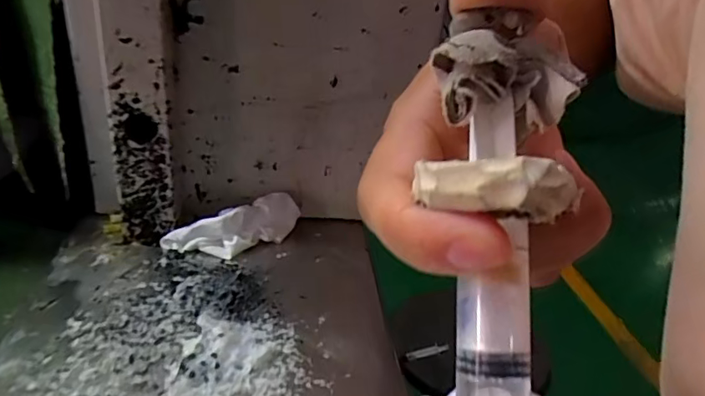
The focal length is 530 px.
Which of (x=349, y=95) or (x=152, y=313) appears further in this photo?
(x=349, y=95)

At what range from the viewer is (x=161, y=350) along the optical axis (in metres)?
0.316

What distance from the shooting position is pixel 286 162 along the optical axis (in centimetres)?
44.0

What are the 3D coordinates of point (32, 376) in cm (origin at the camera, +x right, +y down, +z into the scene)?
(-17.6, 9.8, 29.0)

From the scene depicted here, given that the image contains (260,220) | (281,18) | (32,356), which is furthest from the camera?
(260,220)

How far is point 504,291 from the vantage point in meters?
0.119

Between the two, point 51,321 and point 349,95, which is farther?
point 349,95

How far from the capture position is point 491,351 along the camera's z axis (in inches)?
4.56

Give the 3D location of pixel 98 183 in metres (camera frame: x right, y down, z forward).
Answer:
(-0.206, -0.012, 0.429)

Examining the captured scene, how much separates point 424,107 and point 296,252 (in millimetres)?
273

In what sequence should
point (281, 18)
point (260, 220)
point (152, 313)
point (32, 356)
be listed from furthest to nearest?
1. point (260, 220)
2. point (281, 18)
3. point (152, 313)
4. point (32, 356)

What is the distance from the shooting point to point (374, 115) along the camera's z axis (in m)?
0.430

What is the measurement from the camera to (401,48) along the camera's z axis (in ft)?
1.328

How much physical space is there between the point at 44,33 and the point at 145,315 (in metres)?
0.209

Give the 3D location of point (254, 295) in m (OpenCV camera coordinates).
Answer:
(-0.068, 0.067, 0.366)

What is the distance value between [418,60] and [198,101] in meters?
0.171

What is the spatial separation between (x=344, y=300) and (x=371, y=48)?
189 mm

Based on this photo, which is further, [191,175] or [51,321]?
[191,175]

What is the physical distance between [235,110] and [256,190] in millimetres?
72

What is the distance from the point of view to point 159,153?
378mm

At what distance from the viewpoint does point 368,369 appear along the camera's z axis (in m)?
0.317

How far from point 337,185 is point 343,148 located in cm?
3.6

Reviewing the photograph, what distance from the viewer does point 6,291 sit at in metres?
0.390
